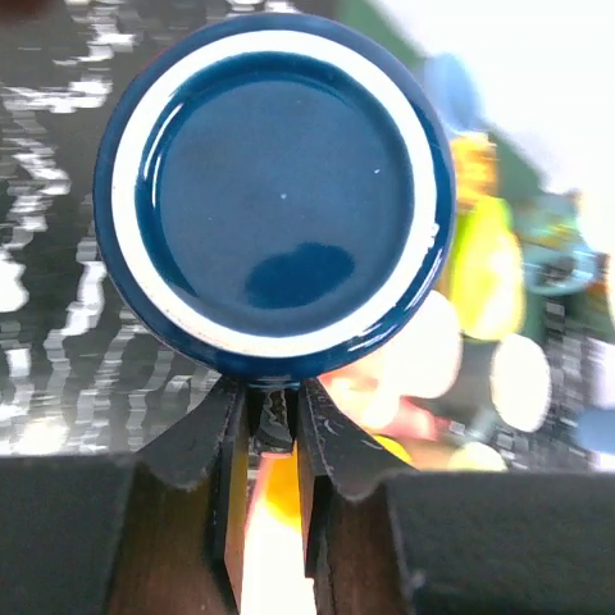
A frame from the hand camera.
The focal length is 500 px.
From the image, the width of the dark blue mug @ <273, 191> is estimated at 79 millimeters.
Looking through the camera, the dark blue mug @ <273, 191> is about 111 millimeters away.
